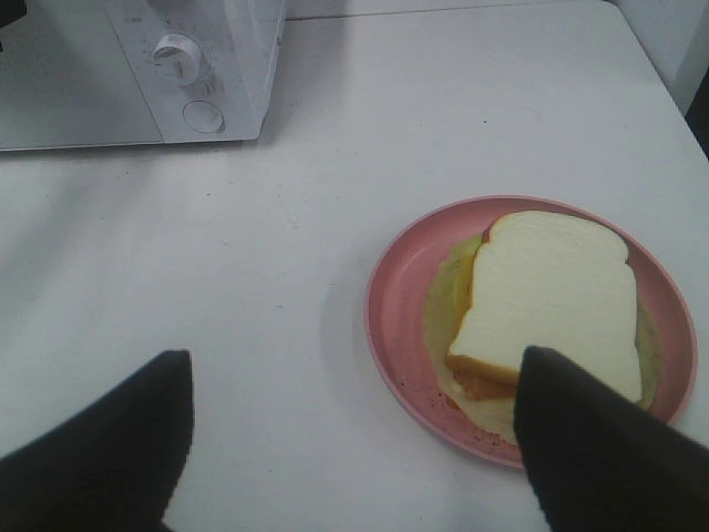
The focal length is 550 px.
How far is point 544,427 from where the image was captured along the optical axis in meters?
0.107

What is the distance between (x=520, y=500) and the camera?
328 millimetres

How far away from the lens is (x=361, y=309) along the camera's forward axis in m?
0.417

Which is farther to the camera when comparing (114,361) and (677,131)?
(677,131)

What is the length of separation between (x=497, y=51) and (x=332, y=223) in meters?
0.299

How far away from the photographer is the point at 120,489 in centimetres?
8.5

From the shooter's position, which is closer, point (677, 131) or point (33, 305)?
point (33, 305)

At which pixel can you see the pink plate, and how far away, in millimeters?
(390,321), 399 millimeters

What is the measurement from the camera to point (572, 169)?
49.4cm

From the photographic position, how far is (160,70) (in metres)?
0.448

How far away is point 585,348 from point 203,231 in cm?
31.5

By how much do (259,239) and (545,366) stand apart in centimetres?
38.1

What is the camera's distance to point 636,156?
498 mm

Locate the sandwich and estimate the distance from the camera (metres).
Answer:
(554, 300), 0.348 metres

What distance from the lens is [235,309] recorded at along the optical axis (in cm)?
42.6

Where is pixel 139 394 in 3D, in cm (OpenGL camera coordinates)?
(-3.7, -2.5, -9.5)

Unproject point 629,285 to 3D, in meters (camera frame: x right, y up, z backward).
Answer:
(0.174, -0.026, -0.353)

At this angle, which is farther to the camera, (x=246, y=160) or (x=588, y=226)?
(x=246, y=160)

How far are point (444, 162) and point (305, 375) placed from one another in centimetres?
23.9
